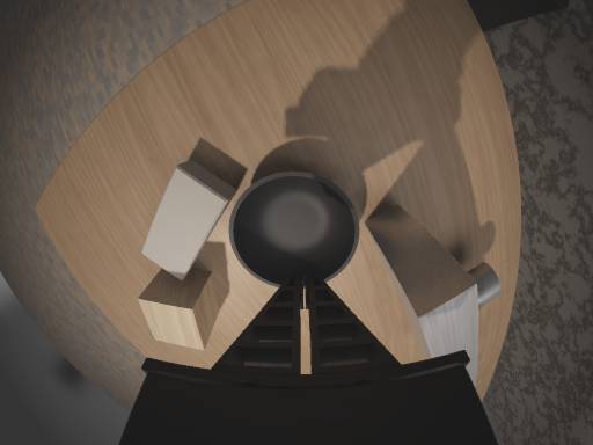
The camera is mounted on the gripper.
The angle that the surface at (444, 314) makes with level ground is 0 deg.
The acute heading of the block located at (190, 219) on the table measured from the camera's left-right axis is 54 deg.
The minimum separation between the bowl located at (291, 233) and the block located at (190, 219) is 0.6 centimeters.
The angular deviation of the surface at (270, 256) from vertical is 42 deg.
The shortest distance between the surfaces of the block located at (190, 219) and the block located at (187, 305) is 0.5 centimeters.
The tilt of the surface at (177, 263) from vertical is 90 deg.
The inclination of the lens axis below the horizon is 67 deg.
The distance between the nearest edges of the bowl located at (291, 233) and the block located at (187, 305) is 4.5 centimeters.
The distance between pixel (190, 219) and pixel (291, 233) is 7.5 centimeters.
